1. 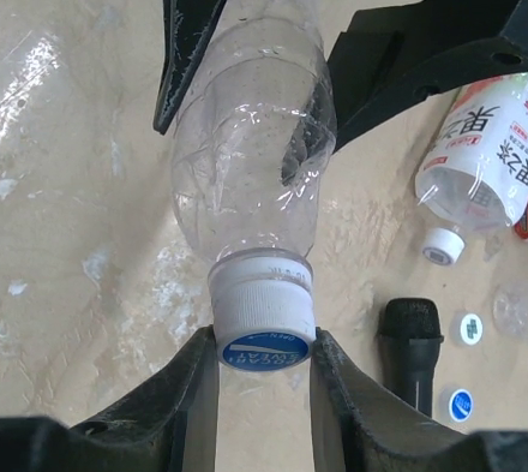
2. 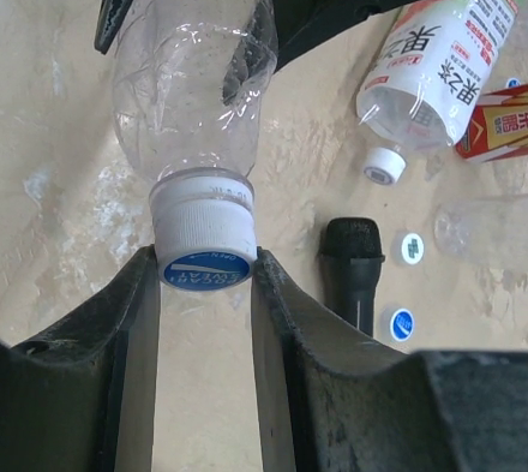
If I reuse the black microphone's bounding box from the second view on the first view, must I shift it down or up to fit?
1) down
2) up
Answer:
1) down
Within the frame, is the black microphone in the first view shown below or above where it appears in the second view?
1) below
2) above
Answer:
1) below
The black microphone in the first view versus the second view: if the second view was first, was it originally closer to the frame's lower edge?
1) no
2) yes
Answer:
1) no
